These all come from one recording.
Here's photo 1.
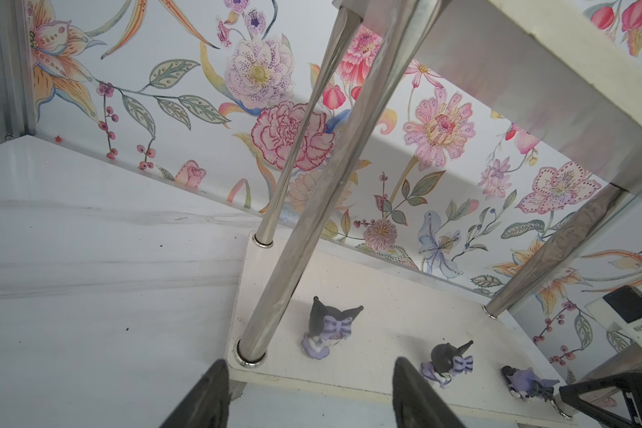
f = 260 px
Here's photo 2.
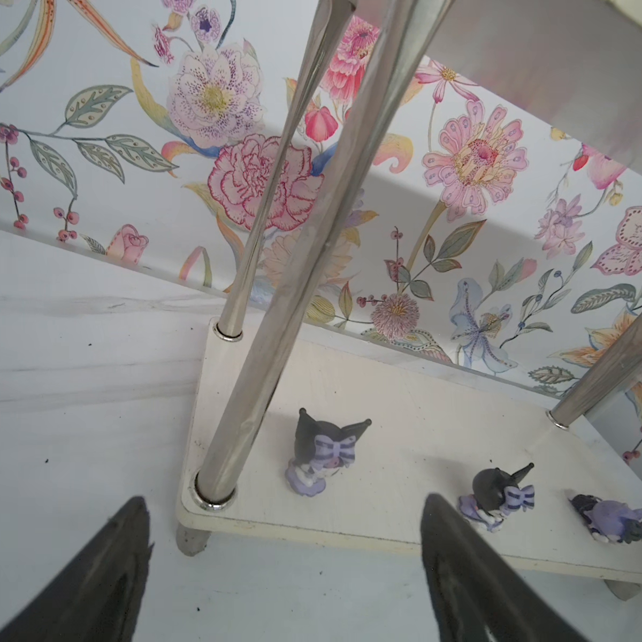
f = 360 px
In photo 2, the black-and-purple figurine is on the right.
